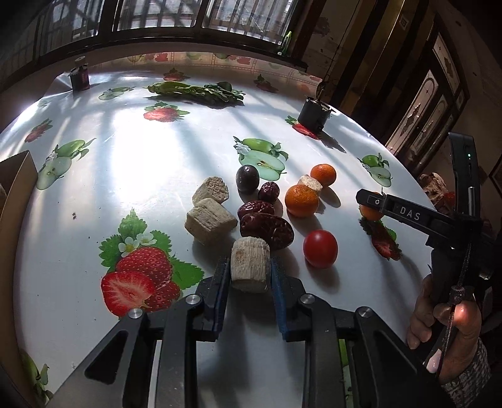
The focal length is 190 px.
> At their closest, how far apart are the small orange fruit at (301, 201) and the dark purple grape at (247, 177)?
roughly 2.7 centimetres
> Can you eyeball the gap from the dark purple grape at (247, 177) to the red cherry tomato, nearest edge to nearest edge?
roughly 6.6 centimetres
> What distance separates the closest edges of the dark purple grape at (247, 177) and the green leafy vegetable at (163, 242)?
roughly 7.8 centimetres
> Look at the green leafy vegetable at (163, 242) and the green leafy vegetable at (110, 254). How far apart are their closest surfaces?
roughly 2.4 centimetres
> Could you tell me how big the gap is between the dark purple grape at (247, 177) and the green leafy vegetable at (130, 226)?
roughly 8.9 centimetres
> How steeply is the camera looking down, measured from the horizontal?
roughly 46 degrees
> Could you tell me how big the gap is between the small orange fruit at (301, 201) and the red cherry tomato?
roughly 2.8 centimetres
